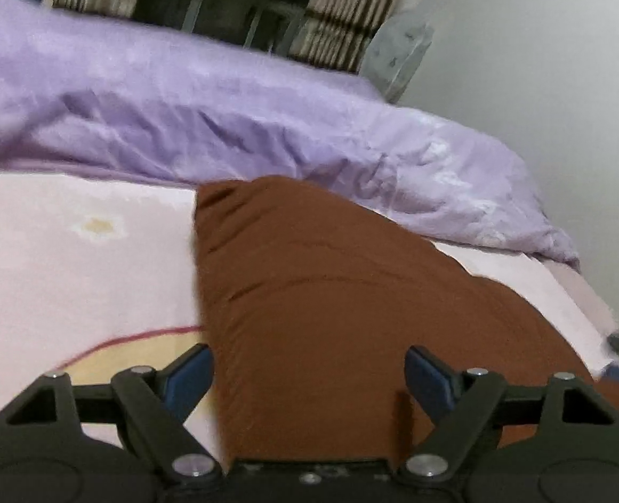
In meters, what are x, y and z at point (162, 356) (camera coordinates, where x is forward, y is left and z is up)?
(0.258, 0.104, -0.074)

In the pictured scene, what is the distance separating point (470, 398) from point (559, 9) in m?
1.937

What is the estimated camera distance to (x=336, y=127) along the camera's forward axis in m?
0.655

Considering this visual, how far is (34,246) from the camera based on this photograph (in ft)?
0.945

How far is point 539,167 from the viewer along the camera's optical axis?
4.543 feet

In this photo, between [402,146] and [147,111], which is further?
[402,146]

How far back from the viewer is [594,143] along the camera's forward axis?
1137 millimetres

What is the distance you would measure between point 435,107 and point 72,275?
218.0 cm

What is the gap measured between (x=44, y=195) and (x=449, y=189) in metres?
0.602

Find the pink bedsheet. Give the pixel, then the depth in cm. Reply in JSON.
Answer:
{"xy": [9, 254], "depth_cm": 26.9}

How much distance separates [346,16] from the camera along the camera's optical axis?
2.216m

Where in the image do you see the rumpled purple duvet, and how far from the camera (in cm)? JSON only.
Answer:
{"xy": [175, 110], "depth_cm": 48.8}

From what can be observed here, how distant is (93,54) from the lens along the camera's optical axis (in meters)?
0.584

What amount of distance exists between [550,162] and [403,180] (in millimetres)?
1152

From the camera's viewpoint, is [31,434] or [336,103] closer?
[31,434]

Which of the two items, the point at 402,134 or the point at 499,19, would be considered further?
the point at 499,19

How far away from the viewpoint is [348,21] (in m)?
2.235

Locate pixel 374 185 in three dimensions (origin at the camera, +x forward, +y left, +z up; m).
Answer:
(0.556, -0.093, 0.095)

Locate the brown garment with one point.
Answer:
(346, 311)

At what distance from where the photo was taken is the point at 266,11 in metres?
3.006
